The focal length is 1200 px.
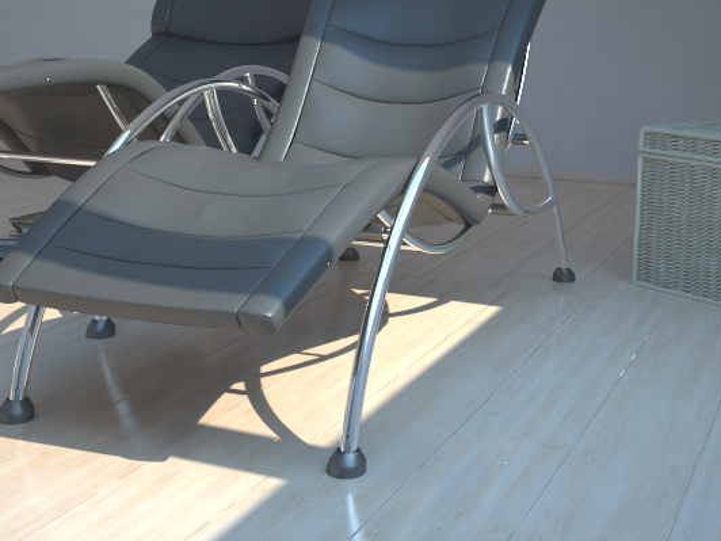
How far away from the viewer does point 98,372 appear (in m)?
2.93

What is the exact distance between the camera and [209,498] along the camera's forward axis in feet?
7.25

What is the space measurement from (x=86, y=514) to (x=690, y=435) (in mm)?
1220

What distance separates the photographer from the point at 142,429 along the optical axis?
2555mm

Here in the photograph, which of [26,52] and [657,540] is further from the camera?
[26,52]

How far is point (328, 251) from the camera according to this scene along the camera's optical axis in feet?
7.45

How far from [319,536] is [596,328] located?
1470mm

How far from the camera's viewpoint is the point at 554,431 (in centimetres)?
253

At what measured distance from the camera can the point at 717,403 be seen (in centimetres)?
270

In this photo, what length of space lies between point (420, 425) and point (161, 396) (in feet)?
1.98

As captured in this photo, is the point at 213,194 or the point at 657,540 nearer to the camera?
the point at 657,540

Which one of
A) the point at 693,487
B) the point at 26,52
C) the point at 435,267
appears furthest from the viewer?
the point at 26,52

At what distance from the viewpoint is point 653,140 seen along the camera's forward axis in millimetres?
3674

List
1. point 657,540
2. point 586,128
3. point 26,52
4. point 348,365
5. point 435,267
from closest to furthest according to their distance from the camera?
point 657,540 → point 348,365 → point 435,267 → point 586,128 → point 26,52

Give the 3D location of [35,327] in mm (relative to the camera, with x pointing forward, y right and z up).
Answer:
(2624, -686, -119)

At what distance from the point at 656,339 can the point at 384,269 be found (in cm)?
112

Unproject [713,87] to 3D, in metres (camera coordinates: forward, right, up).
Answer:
(5.59, 1.68, 0.87)

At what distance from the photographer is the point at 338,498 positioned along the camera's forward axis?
2.21m

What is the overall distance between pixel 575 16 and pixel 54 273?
158 inches

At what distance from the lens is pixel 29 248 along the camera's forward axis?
2.42 metres

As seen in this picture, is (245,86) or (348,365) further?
(245,86)

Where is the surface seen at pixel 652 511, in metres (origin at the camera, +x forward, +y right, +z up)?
(2.14, 0.52, -0.43)

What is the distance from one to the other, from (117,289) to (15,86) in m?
0.87
